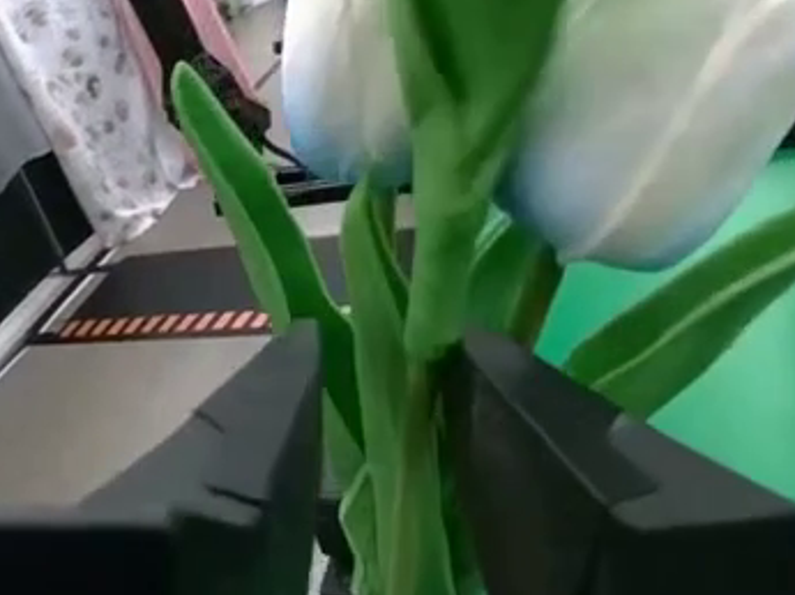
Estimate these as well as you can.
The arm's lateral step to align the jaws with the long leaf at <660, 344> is 45 mm right.
